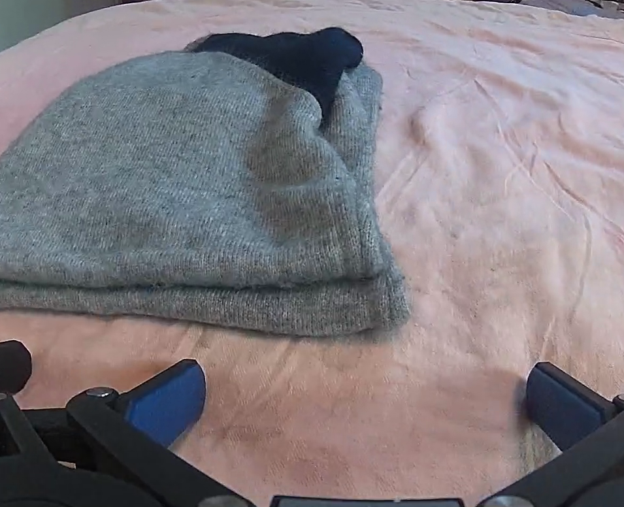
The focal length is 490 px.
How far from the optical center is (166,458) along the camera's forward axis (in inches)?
2.74

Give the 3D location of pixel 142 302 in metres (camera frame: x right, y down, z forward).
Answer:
(-0.061, 0.017, 0.166)

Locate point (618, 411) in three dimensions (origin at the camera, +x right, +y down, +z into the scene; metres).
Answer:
(0.061, 0.032, 0.080)

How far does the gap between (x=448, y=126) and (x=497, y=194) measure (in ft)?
0.257

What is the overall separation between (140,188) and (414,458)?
144 millimetres

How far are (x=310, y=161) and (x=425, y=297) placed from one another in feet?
0.227

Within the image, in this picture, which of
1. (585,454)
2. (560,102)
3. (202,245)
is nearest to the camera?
(585,454)

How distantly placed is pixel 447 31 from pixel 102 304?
1.428 feet

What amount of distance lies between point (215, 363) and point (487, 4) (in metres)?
0.649

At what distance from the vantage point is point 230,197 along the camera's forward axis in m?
0.191

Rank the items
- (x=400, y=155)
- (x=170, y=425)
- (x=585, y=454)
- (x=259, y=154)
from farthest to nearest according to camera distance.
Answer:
(x=400, y=155) → (x=259, y=154) → (x=170, y=425) → (x=585, y=454)

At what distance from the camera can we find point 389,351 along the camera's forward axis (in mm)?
155

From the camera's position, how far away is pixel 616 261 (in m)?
0.176

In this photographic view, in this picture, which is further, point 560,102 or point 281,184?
point 560,102

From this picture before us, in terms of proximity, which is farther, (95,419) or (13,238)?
(13,238)

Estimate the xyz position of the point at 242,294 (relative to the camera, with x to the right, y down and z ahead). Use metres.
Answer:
(-0.023, 0.013, 0.159)

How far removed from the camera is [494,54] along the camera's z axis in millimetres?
396

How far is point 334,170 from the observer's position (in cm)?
18.0

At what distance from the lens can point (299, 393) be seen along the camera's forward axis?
0.145 meters

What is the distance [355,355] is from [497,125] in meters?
0.198

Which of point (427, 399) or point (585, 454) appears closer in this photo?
point (585, 454)

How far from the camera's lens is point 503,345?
152 millimetres

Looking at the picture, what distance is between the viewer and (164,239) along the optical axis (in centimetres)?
16.8
